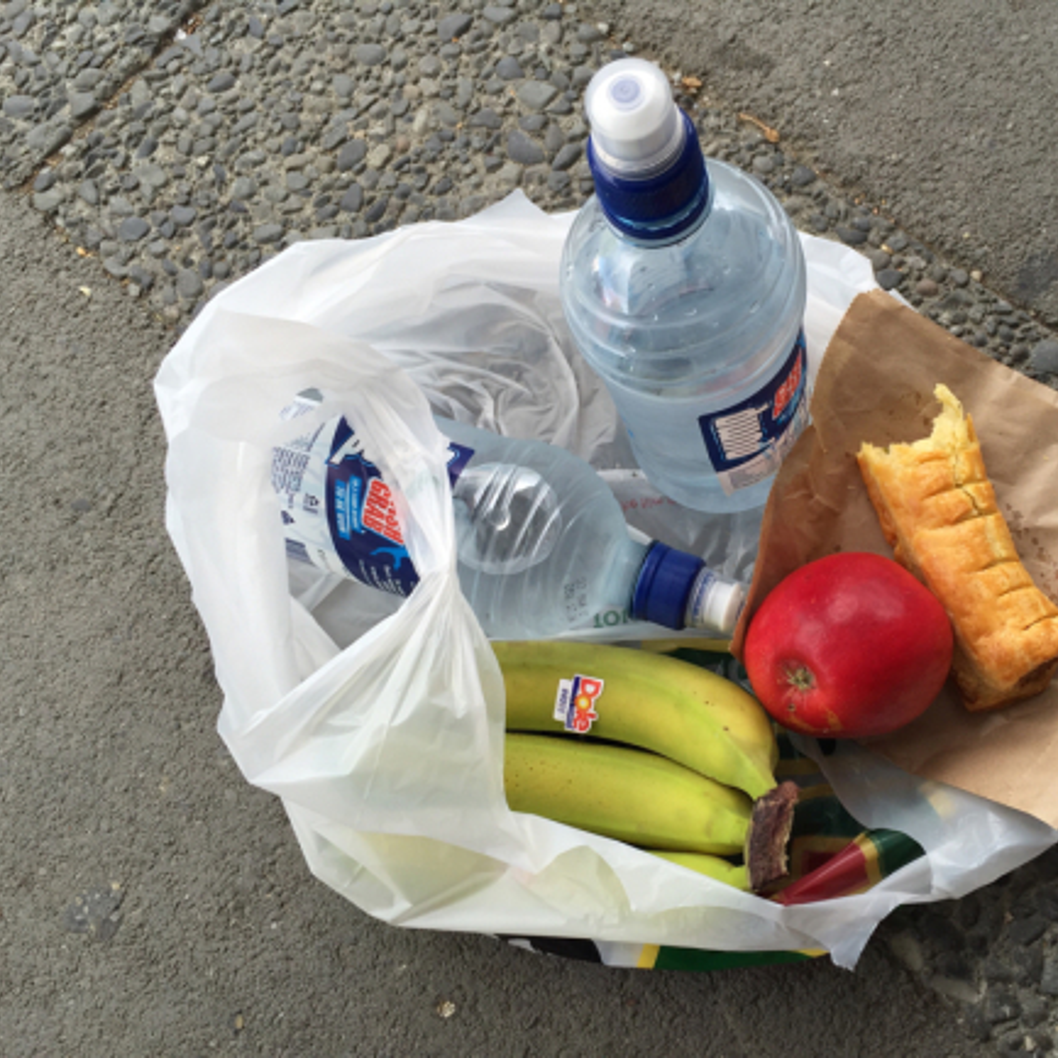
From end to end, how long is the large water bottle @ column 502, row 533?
22.5 cm
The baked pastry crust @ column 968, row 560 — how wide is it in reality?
4.4 cm
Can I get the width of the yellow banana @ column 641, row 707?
4.3 cm
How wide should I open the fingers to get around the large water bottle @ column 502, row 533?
8.8 cm
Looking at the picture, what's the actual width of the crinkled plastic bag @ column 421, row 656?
36.5 cm
